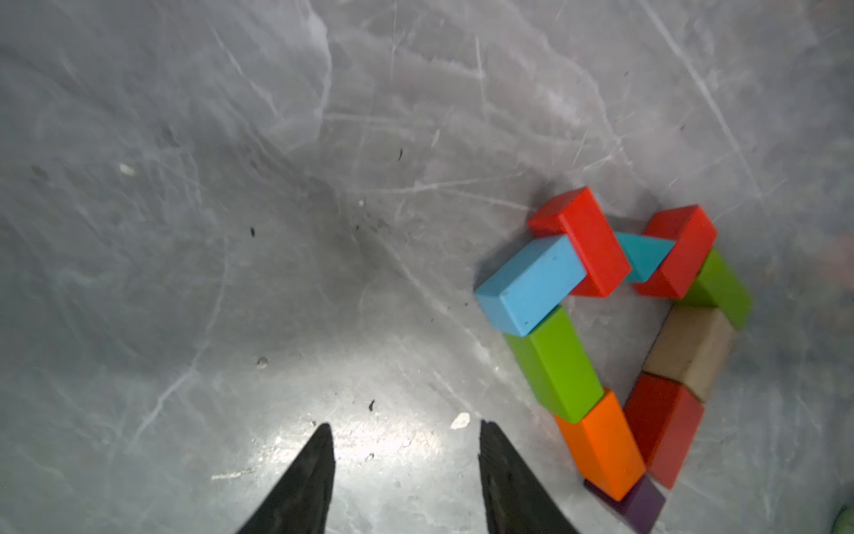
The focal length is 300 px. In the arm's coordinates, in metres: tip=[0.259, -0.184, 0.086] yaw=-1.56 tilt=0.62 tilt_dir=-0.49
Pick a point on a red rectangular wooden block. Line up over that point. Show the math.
Red rectangular wooden block: at (683, 225)
Going straight down, the gripper lands at: (373, 373)
Gap right in the picture ≈ 0.212 m
Gap up in the picture ≈ 0.085 m
Picture right, in the arm's axes = (cos(yaw), sin(yaw)) = (cos(-1.56), sin(-1.56)) = (0.011, -1.000)
Picture up, in the arm's axes = (-sin(yaw), cos(yaw)) = (1.000, 0.011)
Move = gap right · picture right + gap up · picture up = 0.212 · (0.011, -1.000) + 0.085 · (1.000, 0.011) = (0.087, -0.211) m
Target = tip + move = (0.259, -0.184) + (0.087, -0.211) = (0.346, -0.395) m
Length of the move = √(0.087² + (-0.211)²) = 0.228 m
Lined up before the move (within 0.02 m)? 0.228 ≥ 0.02, so no
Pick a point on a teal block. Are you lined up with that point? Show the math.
Teal block: at (645, 249)
Going straight down, the gripper lands at: (373, 373)
Gap right in the picture ≈ 0.172 m
Gap up in the picture ≈ 0.067 m
Picture right, in the arm's axes = (cos(yaw), sin(yaw)) = (cos(-1.56), sin(-1.56)) = (0.011, -1.000)
Picture up, in the arm's axes = (-sin(yaw), cos(yaw)) = (1.000, 0.011)
Move = gap right · picture right + gap up · picture up = 0.172 · (0.011, -1.000) + 0.067 · (1.000, 0.011) = (0.069, -0.171) m
Target = tip + move = (0.259, -0.184) + (0.069, -0.171) = (0.328, -0.355) m
Length of the move = √(0.069² + (-0.171)²) = 0.184 m
Lined up (within 0.02 m)? 0.184 ≥ 0.02, so no
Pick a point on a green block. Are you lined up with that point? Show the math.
Green block: at (549, 353)
Going straight down, the gripper lands at: (373, 373)
Gap right in the picture ≈ 0.097 m
Gap up in the picture ≈ 0.009 m
Picture right, in the arm's axes = (cos(yaw), sin(yaw)) = (cos(-1.56), sin(-1.56)) = (0.011, -1.000)
Picture up, in the arm's axes = (-sin(yaw), cos(yaw)) = (1.000, 0.011)
Move = gap right · picture right + gap up · picture up = 0.097 · (0.011, -1.000) + 0.009 · (1.000, 0.011) = (0.010, -0.097) m
Target = tip + move = (0.259, -0.184) + (0.010, -0.097) = (0.269, -0.281) m
Length of the move = √(0.010² + (-0.097)²) = 0.098 m
Lined up (within 0.02 m)? 0.098 ≥ 0.02, so no
